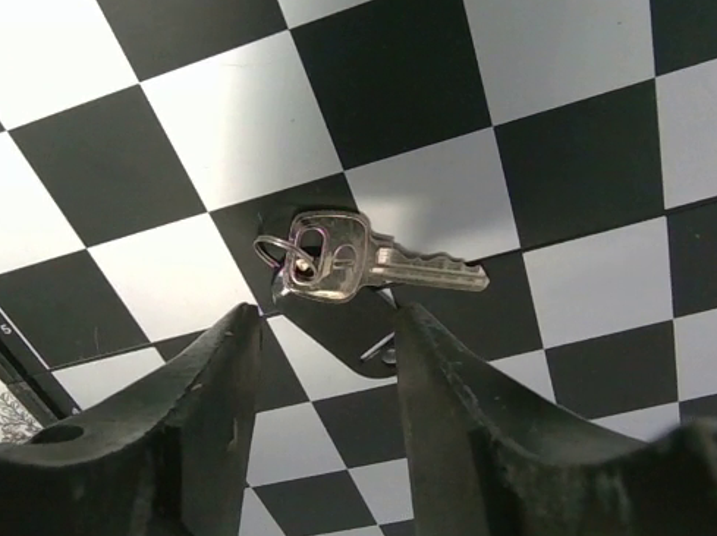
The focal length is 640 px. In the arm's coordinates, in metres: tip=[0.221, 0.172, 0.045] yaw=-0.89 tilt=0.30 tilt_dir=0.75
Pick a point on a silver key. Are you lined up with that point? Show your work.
Silver key: pixel (364, 259)
Going straight down, the gripper lands at: (328, 281)
Error right in the image ≈ 0.009 m
Error up in the image ≈ 0.005 m
Image right, in the arm's axes = (cos(yaw), sin(yaw)) = (cos(-0.89), sin(-0.89)) = (0.629, -0.777)
Image up, in the arm's axes = (-sin(yaw), cos(yaw)) = (0.777, 0.629)
Move = error right * image right + error up * image up = 0.009 * (0.629, -0.777) + 0.005 * (0.777, 0.629) = (0.010, -0.004) m
Goal = tip + move = (0.221, 0.172) + (0.010, -0.004) = (0.231, 0.168) m
Length of the move = sqrt(0.010^2 + (-0.004)^2) = 0.011 m
Lined up (within 0.02 m)? 0.011 < 0.02, so yes
